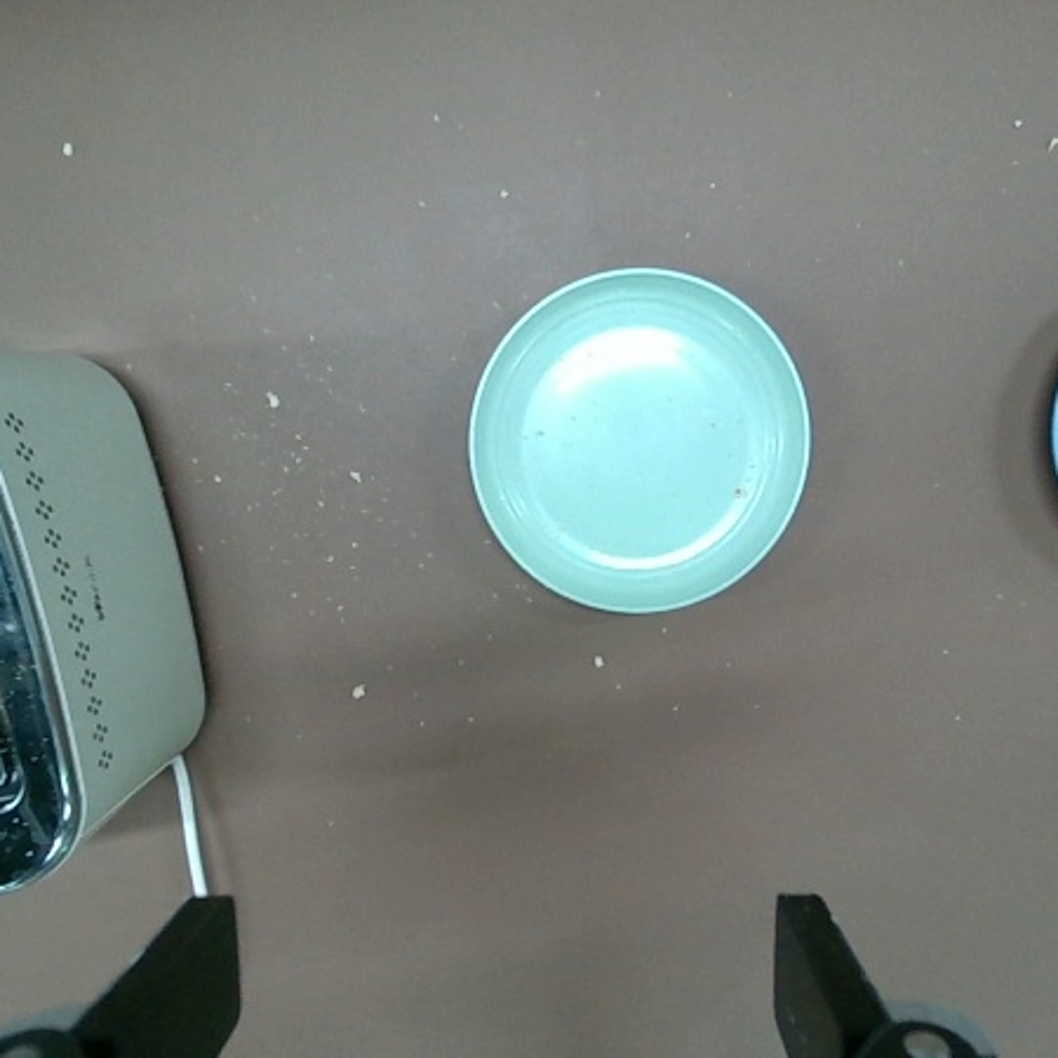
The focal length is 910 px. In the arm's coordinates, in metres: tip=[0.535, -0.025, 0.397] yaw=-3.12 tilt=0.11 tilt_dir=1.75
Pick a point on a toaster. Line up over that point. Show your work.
Toaster: pixel (12, 452)
Going straight down, the gripper lands at: (538, 551)
Offset right in the picture: about -0.219 m
Offset up in the picture: about 0.073 m
Picture right, in the arm's axes = (cos(yaw), sin(yaw)) = (cos(-3.12), sin(-3.12)) = (-1.000, -0.022)
Picture up, in the arm's axes = (-sin(yaw), cos(yaw)) = (0.022, -1.000)
Move = offset right * picture right + offset up * picture up = -0.219 * (-1.000, -0.022) + 0.073 * (0.022, -1.000) = (0.221, -0.068) m
Target = tip + move = (0.535, -0.025) + (0.221, -0.068) = (0.756, -0.093) m
Length of the move = sqrt(0.221^2 + (-0.068)^2) = 0.231 m
Lined up to begin with (within 0.02 m)? 0.231 >= 0.02, so no
